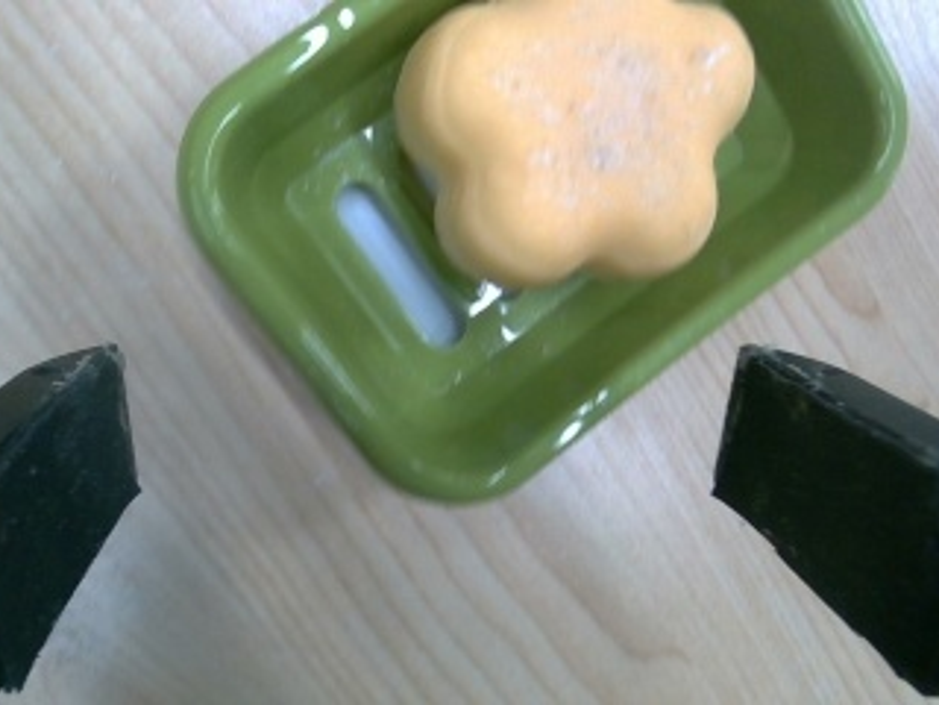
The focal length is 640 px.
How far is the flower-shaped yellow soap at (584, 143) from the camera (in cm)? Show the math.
Physical size ≈ 5.5 cm
Edges: (403, 143), (717, 143)
Apparent size = 717 - 403 = 314 px
Depth = focal length × physical size / apparent size = 640 × 5.5 / 314 = 11.2 cm
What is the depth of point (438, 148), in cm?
10.9
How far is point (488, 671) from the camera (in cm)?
16.8
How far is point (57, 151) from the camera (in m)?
0.137
